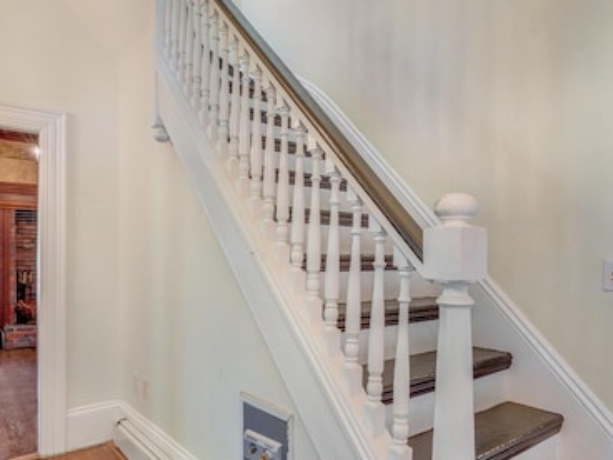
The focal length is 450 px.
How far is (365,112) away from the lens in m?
2.80

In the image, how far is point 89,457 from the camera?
2686 mm

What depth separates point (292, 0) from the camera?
3226mm

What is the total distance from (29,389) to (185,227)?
3184 mm

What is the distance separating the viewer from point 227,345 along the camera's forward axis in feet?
5.88

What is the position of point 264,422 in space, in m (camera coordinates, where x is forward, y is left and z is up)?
(1.54, 0.14, -0.68)

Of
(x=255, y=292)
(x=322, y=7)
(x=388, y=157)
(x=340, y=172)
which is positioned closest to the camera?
(x=340, y=172)

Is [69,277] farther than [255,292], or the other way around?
[69,277]

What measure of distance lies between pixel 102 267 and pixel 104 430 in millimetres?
1023

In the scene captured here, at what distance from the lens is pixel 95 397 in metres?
2.89

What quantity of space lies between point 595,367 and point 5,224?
23.9ft

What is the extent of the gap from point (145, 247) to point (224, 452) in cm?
130

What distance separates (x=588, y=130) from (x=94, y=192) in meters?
2.74

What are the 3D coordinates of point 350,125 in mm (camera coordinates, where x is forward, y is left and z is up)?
(2836, -295, 637)

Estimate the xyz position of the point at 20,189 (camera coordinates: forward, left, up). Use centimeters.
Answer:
(669, 381, 51)

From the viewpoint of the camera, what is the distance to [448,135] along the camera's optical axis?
7.27 feet

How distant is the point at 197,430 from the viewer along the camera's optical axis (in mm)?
2001

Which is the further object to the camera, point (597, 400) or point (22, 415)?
point (22, 415)

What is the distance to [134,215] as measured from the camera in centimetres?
284

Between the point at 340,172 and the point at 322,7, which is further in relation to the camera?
the point at 322,7

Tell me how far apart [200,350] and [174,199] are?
30.5 inches

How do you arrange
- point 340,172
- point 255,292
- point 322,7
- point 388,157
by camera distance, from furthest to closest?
point 322,7 > point 388,157 > point 255,292 > point 340,172

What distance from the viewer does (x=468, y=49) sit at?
6.89 feet
